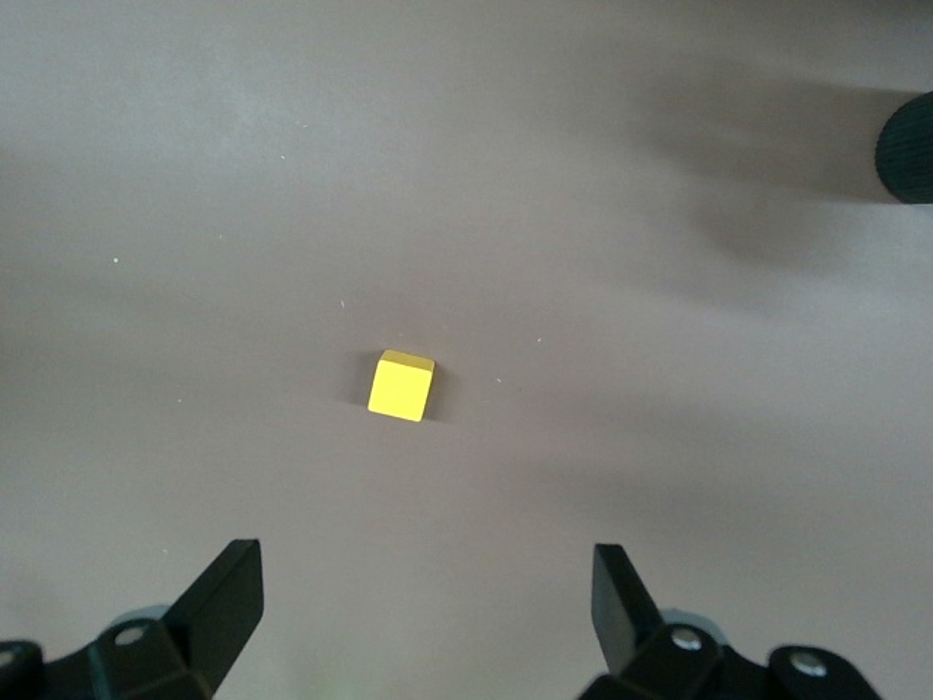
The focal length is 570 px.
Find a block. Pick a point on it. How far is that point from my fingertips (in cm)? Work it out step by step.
Where the fingertips would meet: at (433, 557), depth ≈ 16.4 cm
Block: at (401, 385), depth ≈ 50.8 cm
Ahead = object depth − fingertip depth = 50.8 − 16.4 = 34.4 cm
Right of the fingertips ≈ -5.1 cm
Down from the fingertips ≈ -3.0 cm
Total distance = √(ahead² + right² + down²) = √(34.4² + (-5.1)² + (-3.0)²) = 34.9 cm
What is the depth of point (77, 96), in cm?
50.8
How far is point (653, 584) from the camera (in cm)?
59.7
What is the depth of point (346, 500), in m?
0.584
